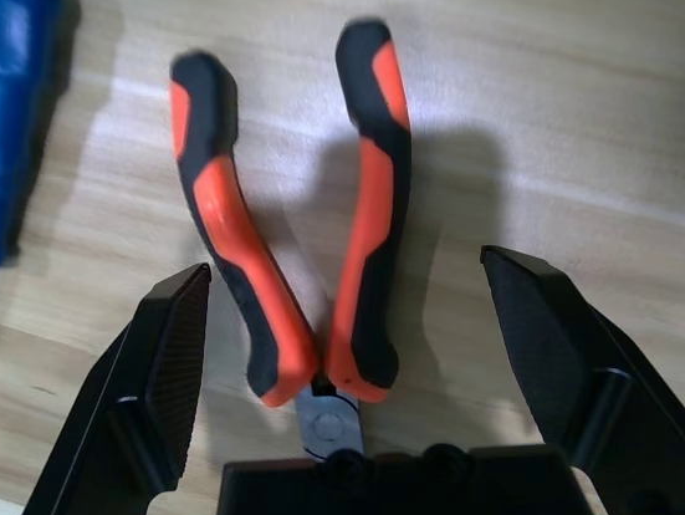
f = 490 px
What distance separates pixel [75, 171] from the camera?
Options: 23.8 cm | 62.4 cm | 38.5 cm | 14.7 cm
14.7 cm
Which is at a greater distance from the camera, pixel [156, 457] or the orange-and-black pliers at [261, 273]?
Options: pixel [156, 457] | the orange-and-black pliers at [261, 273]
the orange-and-black pliers at [261, 273]
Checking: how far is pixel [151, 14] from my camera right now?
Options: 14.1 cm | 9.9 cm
14.1 cm
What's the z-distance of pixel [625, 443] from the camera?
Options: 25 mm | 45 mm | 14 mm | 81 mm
81 mm
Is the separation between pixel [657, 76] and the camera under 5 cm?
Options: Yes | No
No
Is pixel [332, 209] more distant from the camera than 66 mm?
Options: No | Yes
Yes
